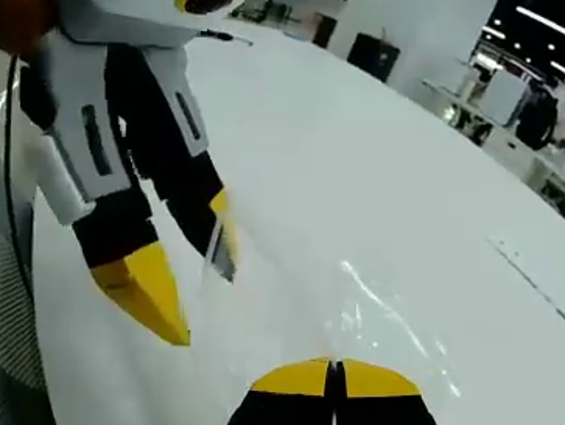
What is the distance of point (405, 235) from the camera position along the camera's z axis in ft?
1.33

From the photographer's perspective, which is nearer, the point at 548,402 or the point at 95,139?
the point at 95,139

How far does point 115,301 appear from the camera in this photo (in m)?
0.12

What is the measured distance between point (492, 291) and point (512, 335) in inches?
2.90

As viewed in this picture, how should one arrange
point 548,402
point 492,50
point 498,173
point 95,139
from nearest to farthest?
point 95,139 < point 548,402 < point 498,173 < point 492,50

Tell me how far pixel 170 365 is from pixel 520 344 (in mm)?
367

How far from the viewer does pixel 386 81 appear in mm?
2454

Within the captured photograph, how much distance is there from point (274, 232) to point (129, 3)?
0.27 meters

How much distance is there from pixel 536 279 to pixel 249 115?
571 mm

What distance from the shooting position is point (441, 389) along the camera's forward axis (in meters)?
0.23

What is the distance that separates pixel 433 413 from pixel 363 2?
2.99 m

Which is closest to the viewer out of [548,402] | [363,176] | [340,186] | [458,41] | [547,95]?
[548,402]

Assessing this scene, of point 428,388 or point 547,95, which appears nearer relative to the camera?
point 428,388

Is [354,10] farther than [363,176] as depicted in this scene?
Yes

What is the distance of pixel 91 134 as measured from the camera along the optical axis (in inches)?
4.01

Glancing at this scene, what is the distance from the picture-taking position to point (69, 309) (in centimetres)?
19.1

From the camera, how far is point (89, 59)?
9.7cm

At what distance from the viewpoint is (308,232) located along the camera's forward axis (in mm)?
347

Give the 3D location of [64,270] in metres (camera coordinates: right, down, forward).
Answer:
(-0.171, 0.045, 0.212)

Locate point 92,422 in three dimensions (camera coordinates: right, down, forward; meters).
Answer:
(-0.116, 0.122, 0.140)

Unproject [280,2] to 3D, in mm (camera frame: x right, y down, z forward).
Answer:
(-144, -3483, 4694)

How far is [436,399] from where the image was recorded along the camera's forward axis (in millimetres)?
218

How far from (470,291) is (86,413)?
405 mm
